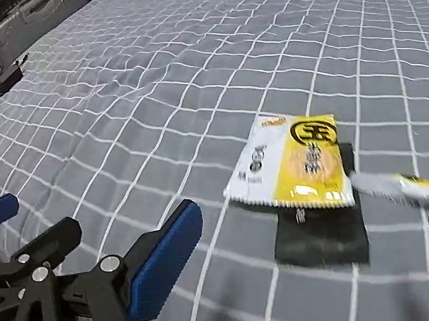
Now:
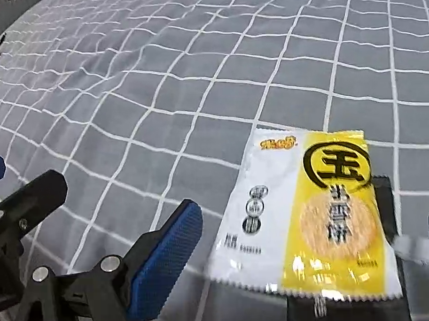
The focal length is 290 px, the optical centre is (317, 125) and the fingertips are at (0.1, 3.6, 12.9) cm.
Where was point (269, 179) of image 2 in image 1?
[267, 140]
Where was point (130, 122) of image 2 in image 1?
[163, 117]
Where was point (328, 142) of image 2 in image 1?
[308, 121]
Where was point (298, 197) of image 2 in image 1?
[286, 149]
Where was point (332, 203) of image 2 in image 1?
[308, 152]
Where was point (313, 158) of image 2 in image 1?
[297, 129]
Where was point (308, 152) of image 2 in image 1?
[294, 126]
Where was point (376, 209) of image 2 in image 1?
[339, 157]
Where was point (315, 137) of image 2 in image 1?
[299, 118]
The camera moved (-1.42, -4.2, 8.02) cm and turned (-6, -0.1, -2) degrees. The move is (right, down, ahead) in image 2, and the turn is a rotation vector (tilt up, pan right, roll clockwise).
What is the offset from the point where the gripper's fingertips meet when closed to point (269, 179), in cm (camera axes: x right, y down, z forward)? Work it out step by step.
Match in image 1: (267, 140)
Lens distortion: small
Without the rotation = (267, 140) rotated by (6, 0.1, 2) degrees = (268, 108)
Shift in y = 108 − 179 = -71 px
Pixels from centre = 108 − 125 = -17 px
Depth = (focal length × move down − pixels from centre × move ahead) / shift = (290 × (-4.2) − (-17) × 8.02) / (-71) = (-1218 − (-136.34)) / (-71) = -1081.66 / (-71) = 15.2 cm
Right of the camera = (x − centre x) × depth / focal length = (269 − 317) × 15.2 / 290 = -2.5 cm
Down from the camera = (y − centre y) × depth / focal length = (179 − 125) × 15.2 / 290 = 2.8 cm
Offset = (right, down, depth) − fingertips = (-2.5, 2.8, 15.2) − (0.1, 3.6, 12.9) = (-2.6, -0.8, 2.3) cm
Between the fingers? no
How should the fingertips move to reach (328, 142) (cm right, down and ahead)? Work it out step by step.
Match in image 1: (308, 121)
Lens distortion: small
Without the rotation = (308, 121) rotated by (6, 0.1, 2) degrees = (309, 90)
Shift in y = 90 − 142 = -52 px
Pixels from centre = 90 − 125 = -35 px
Depth = (focal length × move down − pixels from centre × move ahead) / shift = (290 × (-4.2) − (-35) × 8.02) / (-52) = (-1218 − (-280.7)) / (-52) = -937.3 / (-52) = 18.0 cm
Right of the camera = (x − centre x) × depth / focal length = (328 − 317) × 18.0 / 290 = 0.7 cm
Down from the camera = (y − centre y) × depth / focal length = (142 − 125) × 18.0 / 290 = 1.1 cm
Offset = (right, down, depth) − fingertips = (0.7, 1.1, 18.0) − (0.1, 3.6, 12.9) = (0.6, -2.5, 5.1) cm
Between the fingers? no
